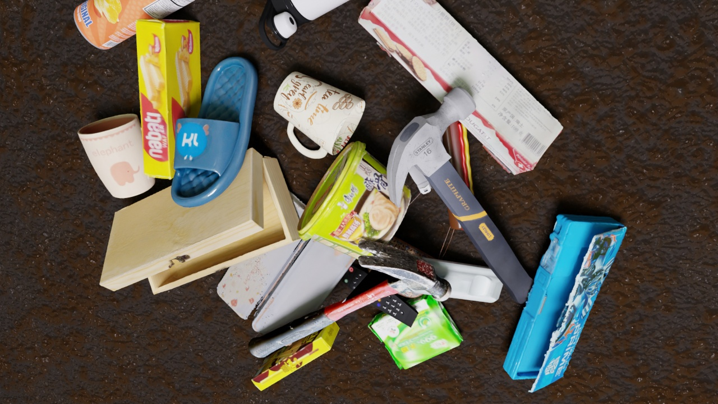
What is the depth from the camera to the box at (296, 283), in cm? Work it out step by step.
Opposite edges: (230, 308), (354, 259)
Real size parallel to the image plane ≈ 20.0 cm
Size in pixels = √((354 − 230)² + (308 − 259)²) = 133 px
Focal length ≈ 510 px
Depth = focal length × real size ÷ size in pixels = 510 × 20.0 ÷ 133 = 76.7 cm
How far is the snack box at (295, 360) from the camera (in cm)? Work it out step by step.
Opposite edges: (251, 381), (339, 329)
Real size parallel to the image plane ≈ 15.9 cm
Size in pixels = √((339 − 251)² + (381 − 329)²) = 102 px
Depth = focal length × real size ÷ size in pixels = 510 × 15.9 ÷ 102 = 79.5 cm
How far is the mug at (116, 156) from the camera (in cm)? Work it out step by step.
Opposite edges: (106, 118), (128, 197)
Real size parallel to the image plane ≈ 11.9 cm
Size in pixels = √((128 − 106)² + (197 − 118)²) = 82 px
Depth = focal length × real size ÷ size in pixels = 510 × 11.9 ÷ 82 = 74.0 cm
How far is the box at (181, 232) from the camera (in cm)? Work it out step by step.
Opposite edges: (99, 282), (293, 205)
Real size parallel to the image plane ≈ 29.1 cm
Size in pixels = √((293 − 99)² + (282 − 205)²) = 209 px
Depth = focal length × real size ÷ size in pixels = 510 × 29.1 ÷ 209 = 71.0 cm
